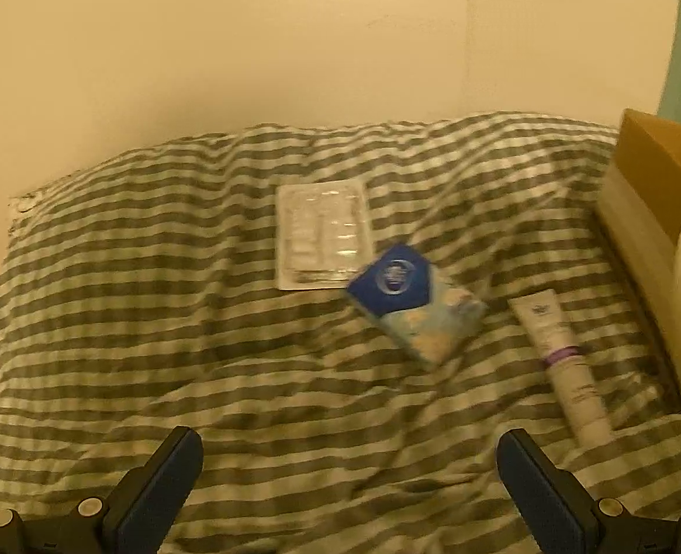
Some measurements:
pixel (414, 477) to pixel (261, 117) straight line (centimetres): 33.1
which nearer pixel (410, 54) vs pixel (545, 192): pixel (545, 192)
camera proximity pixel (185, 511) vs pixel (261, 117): pixel (185, 511)
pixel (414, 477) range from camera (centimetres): 14.4
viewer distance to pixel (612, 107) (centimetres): 32.9
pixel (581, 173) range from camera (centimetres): 24.7
